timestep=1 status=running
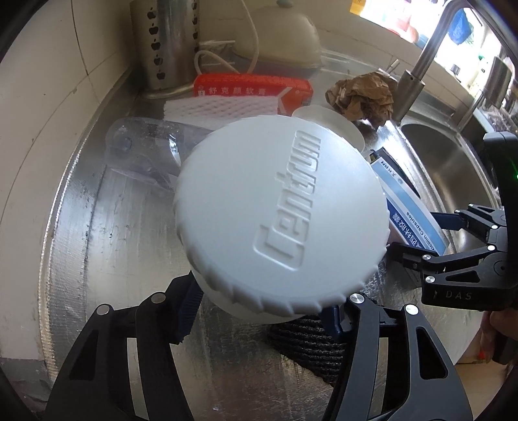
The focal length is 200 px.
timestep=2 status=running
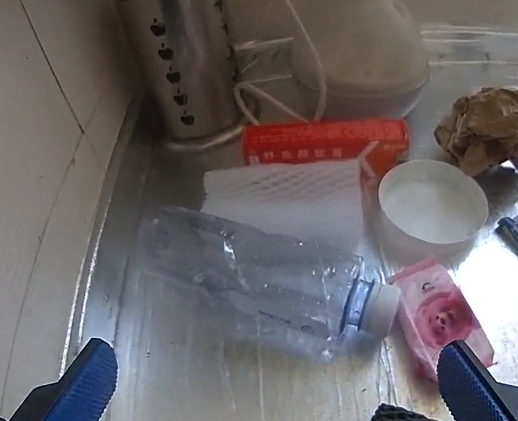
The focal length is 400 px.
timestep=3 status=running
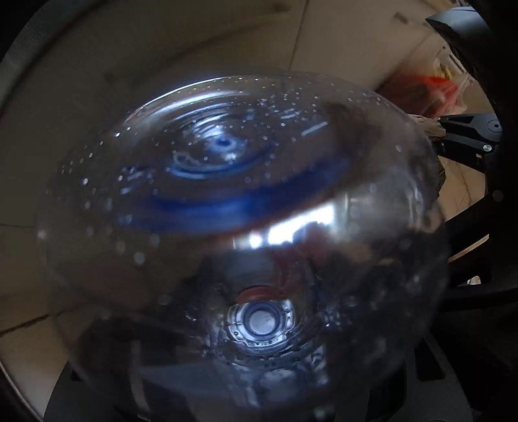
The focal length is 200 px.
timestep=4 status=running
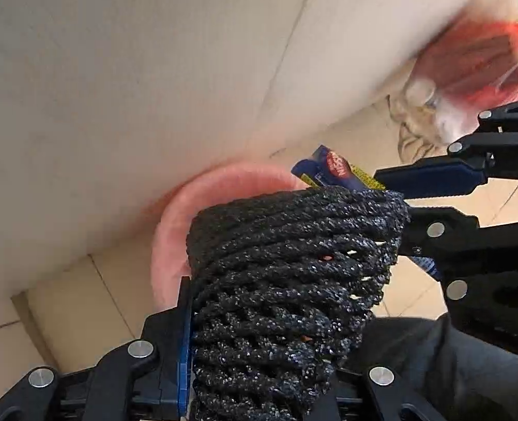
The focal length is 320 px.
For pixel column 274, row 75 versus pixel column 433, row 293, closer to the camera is pixel column 274, row 75.
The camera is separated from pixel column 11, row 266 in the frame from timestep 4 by 35.6 cm.
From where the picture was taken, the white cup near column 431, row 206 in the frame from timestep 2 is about 31.1 cm away.
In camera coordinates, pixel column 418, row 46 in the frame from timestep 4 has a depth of 43.5 cm.
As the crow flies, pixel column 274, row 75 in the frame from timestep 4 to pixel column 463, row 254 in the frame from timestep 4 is 25.4 cm.
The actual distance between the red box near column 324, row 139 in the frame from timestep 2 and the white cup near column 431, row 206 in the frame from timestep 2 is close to 10.3 cm.
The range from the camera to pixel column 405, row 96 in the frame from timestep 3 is 32.4 cm.
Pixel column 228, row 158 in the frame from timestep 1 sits 6.6 cm from the camera.
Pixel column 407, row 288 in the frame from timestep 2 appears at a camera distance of 24.5 cm.
